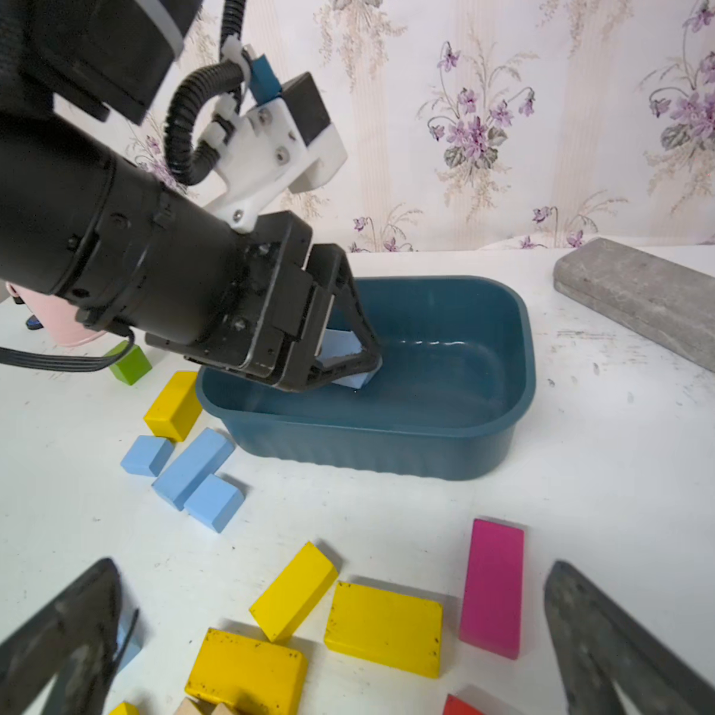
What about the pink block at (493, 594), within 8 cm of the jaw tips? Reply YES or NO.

NO

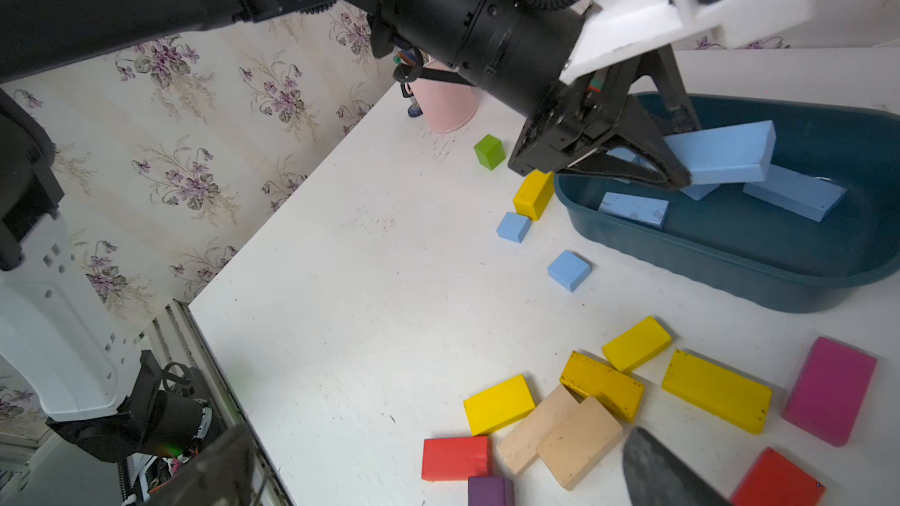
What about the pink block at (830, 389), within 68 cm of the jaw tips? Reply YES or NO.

YES

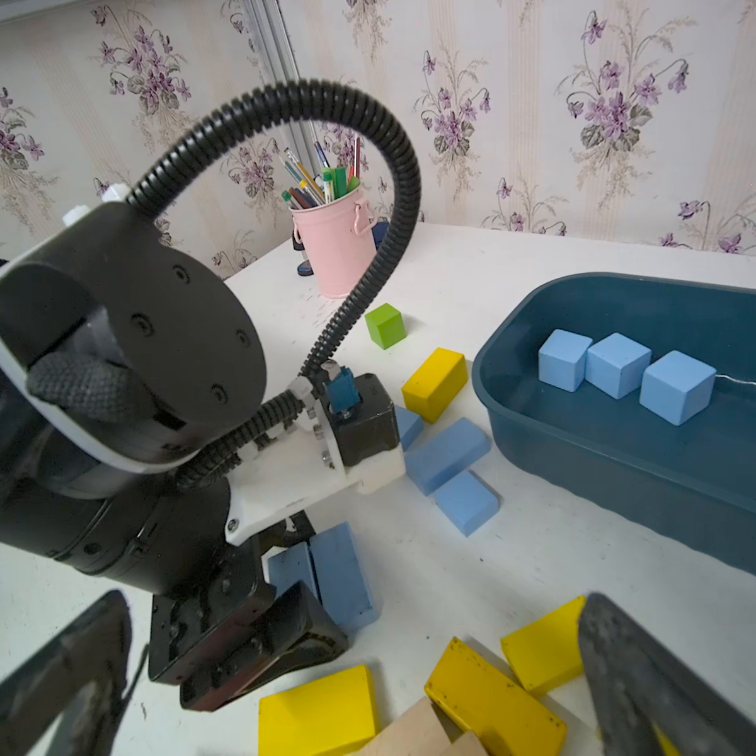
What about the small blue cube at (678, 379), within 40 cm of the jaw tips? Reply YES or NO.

YES

